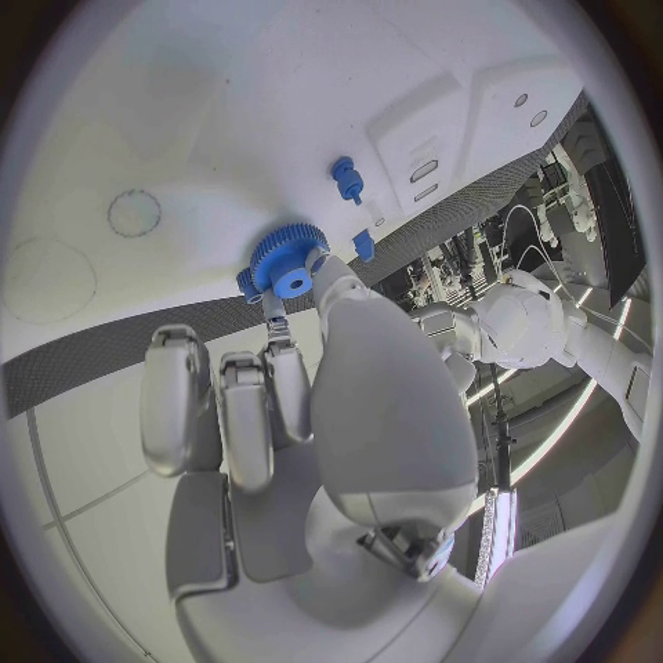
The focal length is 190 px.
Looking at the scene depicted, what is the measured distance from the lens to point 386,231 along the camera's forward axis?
0.22 metres

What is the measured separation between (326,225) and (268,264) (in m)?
0.06

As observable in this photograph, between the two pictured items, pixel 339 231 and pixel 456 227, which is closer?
pixel 339 231

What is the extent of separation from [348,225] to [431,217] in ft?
0.58

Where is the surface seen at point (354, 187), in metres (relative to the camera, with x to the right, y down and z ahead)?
(0.016, -0.063, 0.090)

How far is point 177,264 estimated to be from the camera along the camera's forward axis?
0.09m

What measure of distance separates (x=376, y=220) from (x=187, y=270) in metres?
0.14

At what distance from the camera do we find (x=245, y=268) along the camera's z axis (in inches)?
5.69

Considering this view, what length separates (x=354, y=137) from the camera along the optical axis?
74mm

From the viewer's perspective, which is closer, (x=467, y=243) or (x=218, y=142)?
(x=218, y=142)

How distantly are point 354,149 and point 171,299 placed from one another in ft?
0.51

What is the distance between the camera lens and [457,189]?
167 mm

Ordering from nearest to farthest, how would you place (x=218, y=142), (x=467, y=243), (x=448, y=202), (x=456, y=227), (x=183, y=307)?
1. (x=218, y=142)
2. (x=183, y=307)
3. (x=448, y=202)
4. (x=456, y=227)
5. (x=467, y=243)

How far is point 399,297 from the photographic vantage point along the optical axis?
1.82 meters

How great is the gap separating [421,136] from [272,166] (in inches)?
3.29

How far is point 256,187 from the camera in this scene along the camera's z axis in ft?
0.26

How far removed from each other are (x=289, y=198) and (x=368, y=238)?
113mm

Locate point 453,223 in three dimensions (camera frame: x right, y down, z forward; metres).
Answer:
(0.278, -0.189, 0.323)

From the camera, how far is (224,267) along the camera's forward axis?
0.416 feet

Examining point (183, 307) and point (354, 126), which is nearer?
point (354, 126)

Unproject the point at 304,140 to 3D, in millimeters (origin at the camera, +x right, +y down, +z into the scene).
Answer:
(-9, -68, 66)

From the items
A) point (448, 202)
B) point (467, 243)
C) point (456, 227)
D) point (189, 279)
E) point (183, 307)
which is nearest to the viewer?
point (189, 279)

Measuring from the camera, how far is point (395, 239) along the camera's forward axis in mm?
284
